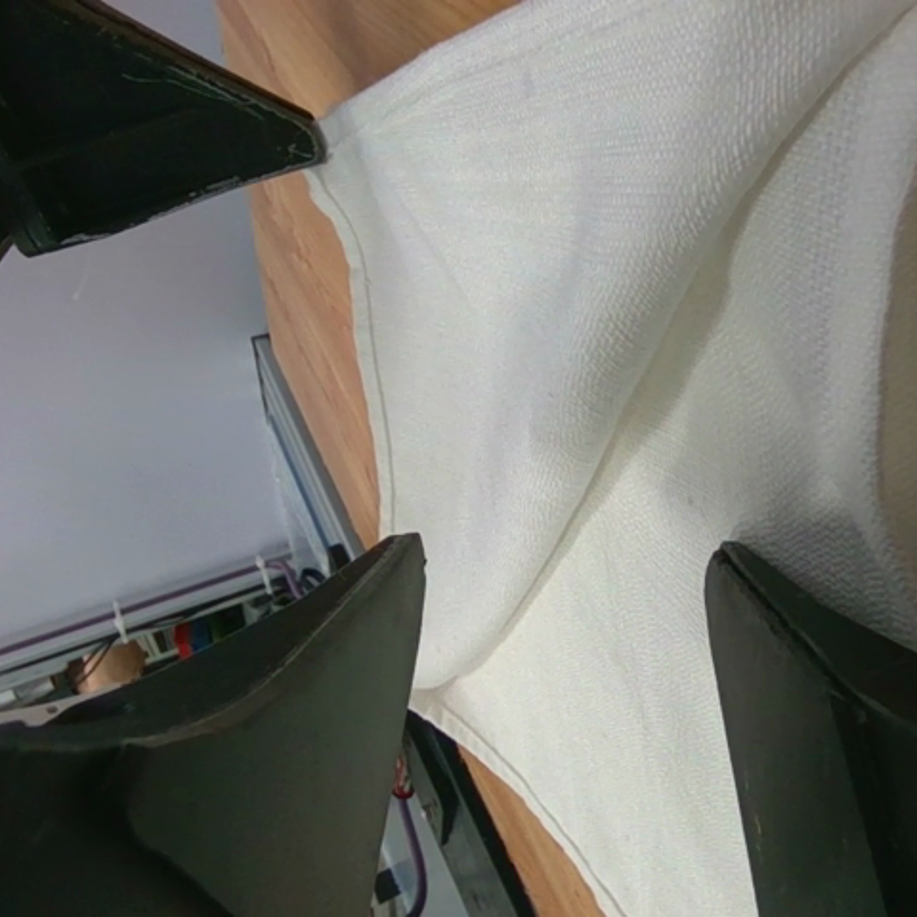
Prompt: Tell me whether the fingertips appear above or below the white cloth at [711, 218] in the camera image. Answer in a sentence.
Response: In the camera image, the fingertips are below the white cloth at [711, 218].

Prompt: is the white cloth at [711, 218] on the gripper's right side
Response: Yes

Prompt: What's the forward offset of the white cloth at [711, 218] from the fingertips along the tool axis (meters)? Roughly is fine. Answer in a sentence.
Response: The gripper's remaining advance to be level with the white cloth at [711, 218] is 0.02 m.

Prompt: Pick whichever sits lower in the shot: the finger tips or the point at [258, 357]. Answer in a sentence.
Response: The finger tips are lower in the shot.

